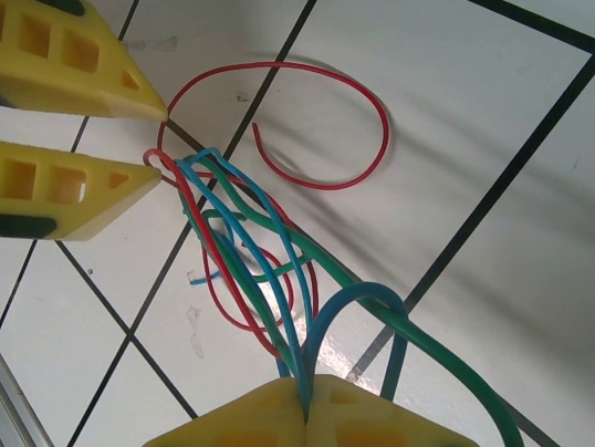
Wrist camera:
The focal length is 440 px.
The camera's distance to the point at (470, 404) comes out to 5 inches.
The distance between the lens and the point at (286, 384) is 3 inches.
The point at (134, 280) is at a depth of 9 inches.
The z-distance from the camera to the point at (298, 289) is 7 inches.
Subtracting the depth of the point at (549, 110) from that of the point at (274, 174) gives 2 inches.
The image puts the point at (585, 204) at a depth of 5 inches.
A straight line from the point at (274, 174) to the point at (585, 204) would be 4 inches long.
